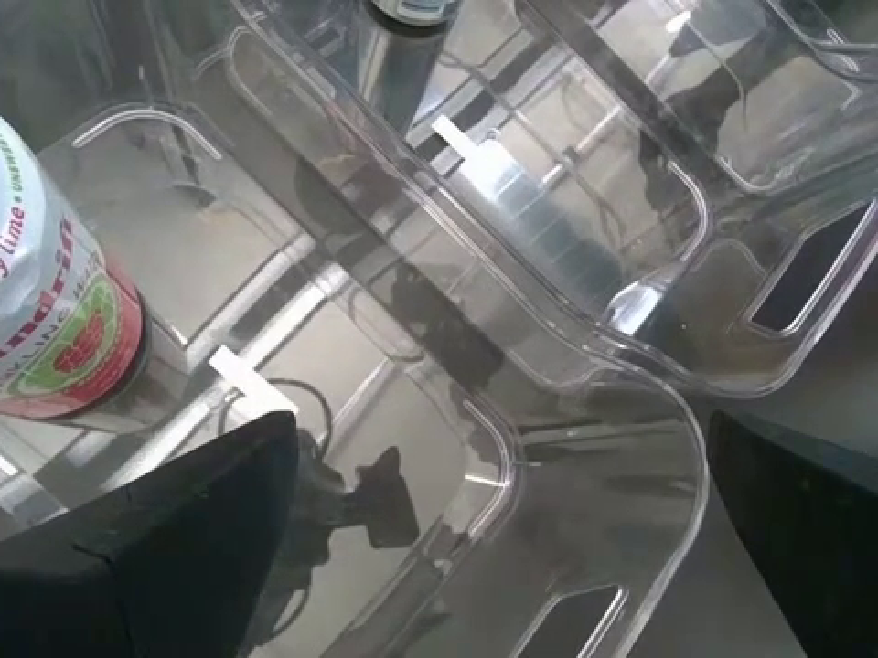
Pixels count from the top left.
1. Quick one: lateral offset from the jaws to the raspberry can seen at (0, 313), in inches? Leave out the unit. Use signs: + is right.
-3.9
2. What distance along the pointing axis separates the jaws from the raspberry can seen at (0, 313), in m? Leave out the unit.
0.015
